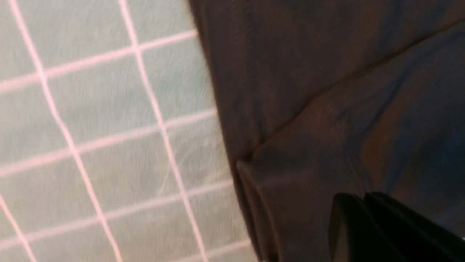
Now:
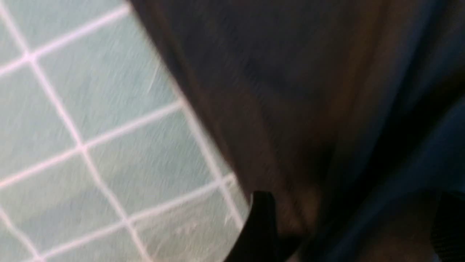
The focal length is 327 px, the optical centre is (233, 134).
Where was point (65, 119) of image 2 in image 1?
[129, 17]
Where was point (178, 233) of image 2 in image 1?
[204, 145]
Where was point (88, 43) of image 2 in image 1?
out of view
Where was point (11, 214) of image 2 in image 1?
[58, 101]
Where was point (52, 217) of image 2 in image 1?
[95, 110]
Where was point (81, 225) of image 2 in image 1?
[120, 123]
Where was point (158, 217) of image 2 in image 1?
[191, 126]
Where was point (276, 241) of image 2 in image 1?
on the gripper
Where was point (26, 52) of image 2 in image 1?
out of view
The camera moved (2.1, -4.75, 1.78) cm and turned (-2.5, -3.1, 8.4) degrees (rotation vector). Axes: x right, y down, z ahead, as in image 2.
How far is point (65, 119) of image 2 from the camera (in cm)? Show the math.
Match in image 1: (129, 17)
Lens distortion: small
Corrected for the turn = (129, 17) rotated by (2.5, 3.1, -8.4) degrees = (130, 18)
Shift in y = 18 − 119 = -101 px
Pixels from centre = 18 − 134 = -116 px
Depth = (focal length × move down − pixels from centre × move ahead) / shift = (327 × (-4.75) − (-116) × 1.78) / (-101) = (-1553.25 − (-206.48)) / (-101) = -1346.77 / (-101) = 13.3 cm
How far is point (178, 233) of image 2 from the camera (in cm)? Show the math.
Match in image 1: (204, 145)
Lens distortion: small
Corrected for the turn = (204, 145) rotated by (2.5, 3.1, -8.4) degrees = (223, 134)
Shift in y = 134 − 233 = -99 px
Pixels from centre = 134 − 134 = 0 px
Depth = (focal length × move down − pixels from centre × move ahead) / shift = (327 × (-4.75) − 0 × 1.78) / (-99) = (-1553.25 − 0) / (-99) = -1553.25 / (-99) = 15.7 cm
